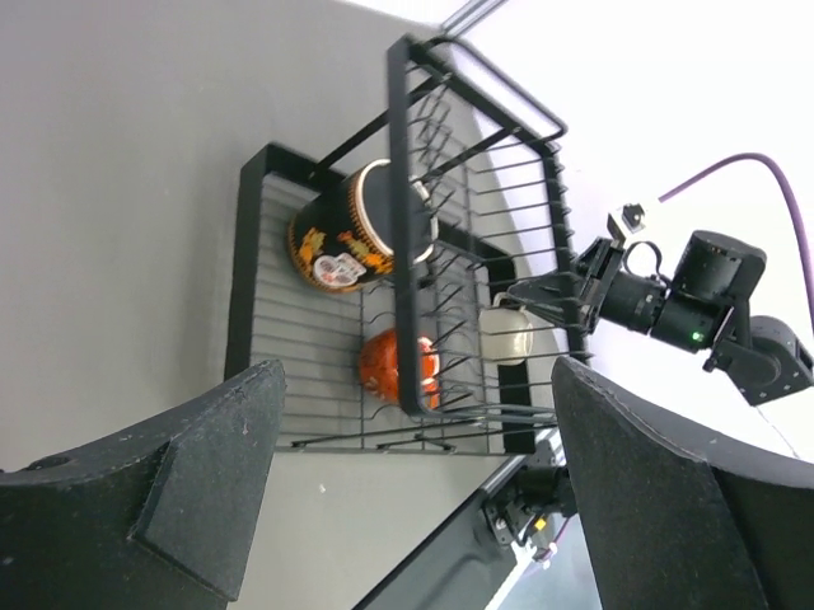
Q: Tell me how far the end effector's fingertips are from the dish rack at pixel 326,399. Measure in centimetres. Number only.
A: 36.7
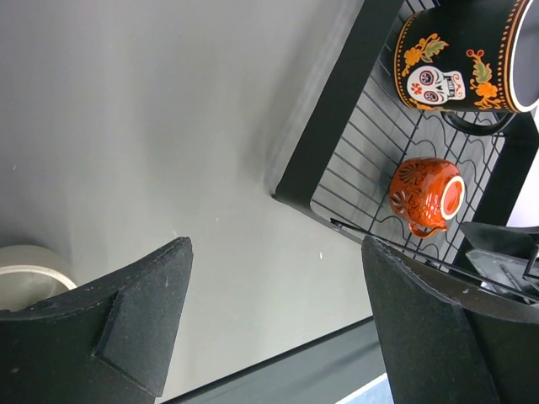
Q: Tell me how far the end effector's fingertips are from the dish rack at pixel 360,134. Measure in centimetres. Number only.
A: 24.1
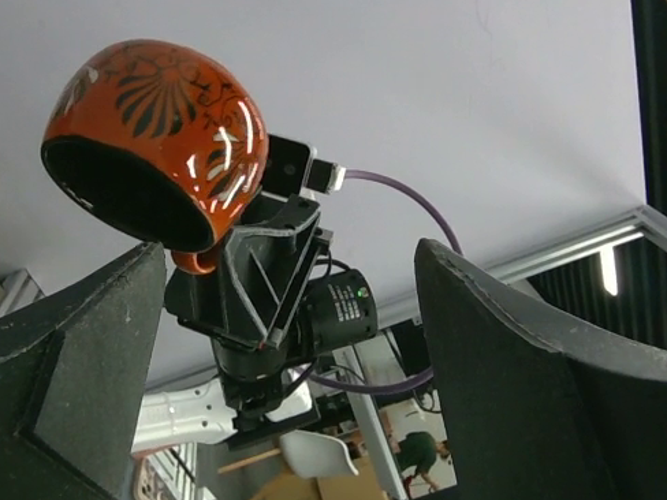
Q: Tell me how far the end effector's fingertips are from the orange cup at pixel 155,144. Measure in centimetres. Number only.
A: 5.7
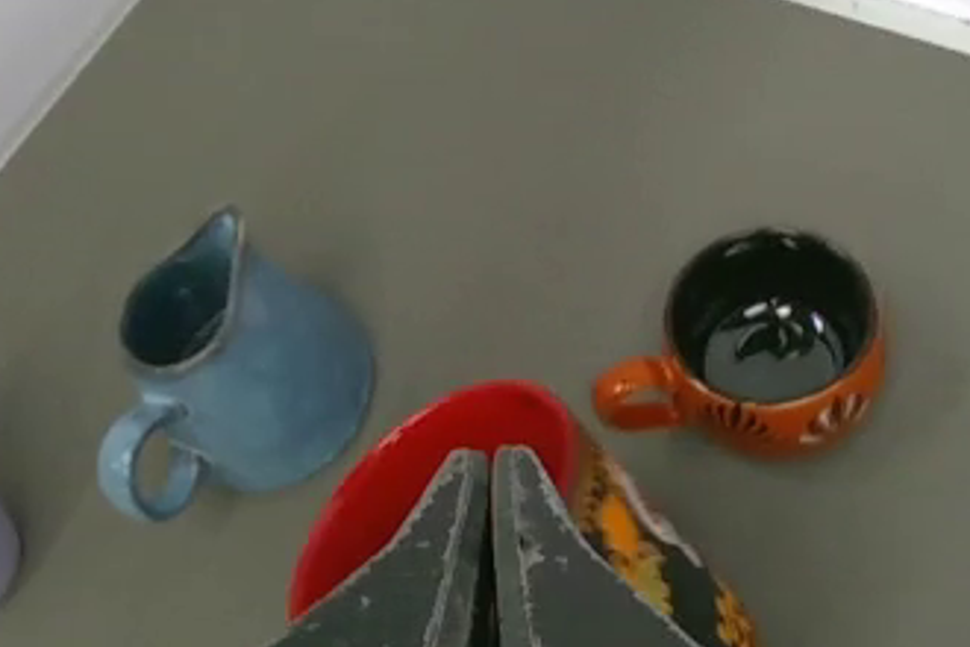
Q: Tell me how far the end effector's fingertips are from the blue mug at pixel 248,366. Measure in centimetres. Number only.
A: 30.1
